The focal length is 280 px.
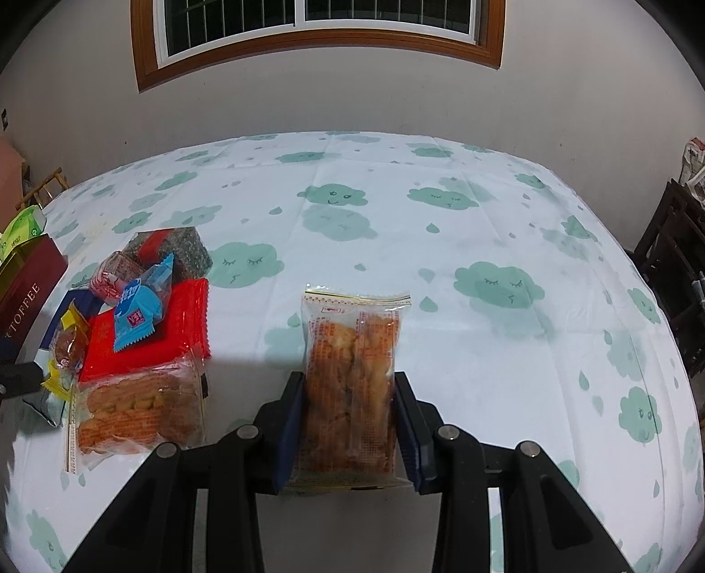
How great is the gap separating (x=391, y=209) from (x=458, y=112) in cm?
98.7

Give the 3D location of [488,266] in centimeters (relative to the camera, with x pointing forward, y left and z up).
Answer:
(19.1, -10.1, 1.7)

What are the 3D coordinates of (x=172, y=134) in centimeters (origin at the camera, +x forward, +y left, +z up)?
(94.7, 82.3, 72.8)

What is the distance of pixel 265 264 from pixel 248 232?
4.7 centimetres

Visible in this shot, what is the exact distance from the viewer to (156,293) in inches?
4.78

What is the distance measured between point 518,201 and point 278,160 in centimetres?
30.3

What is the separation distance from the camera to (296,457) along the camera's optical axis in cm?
8.7

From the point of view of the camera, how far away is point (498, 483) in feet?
0.189

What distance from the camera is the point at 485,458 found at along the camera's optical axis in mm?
63

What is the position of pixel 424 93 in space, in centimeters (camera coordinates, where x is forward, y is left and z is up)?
(85.7, -27.9, 74.9)

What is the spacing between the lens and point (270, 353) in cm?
13.8

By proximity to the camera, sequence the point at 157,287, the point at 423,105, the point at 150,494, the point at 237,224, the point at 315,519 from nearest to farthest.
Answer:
1. the point at 150,494
2. the point at 315,519
3. the point at 157,287
4. the point at 237,224
5. the point at 423,105

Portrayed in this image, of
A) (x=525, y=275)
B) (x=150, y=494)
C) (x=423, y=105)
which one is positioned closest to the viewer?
(x=150, y=494)

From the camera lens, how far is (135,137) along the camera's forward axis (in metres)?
0.919

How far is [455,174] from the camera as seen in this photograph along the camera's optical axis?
0.310 metres

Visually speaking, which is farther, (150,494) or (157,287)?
(157,287)

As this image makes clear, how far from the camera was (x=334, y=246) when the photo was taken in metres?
0.200

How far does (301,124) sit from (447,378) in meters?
1.124

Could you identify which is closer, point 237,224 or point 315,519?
point 315,519

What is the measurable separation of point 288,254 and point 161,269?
0.089m

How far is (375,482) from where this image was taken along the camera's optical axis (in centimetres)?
8.3

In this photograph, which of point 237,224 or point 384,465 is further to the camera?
point 237,224

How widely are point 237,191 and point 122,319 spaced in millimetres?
197
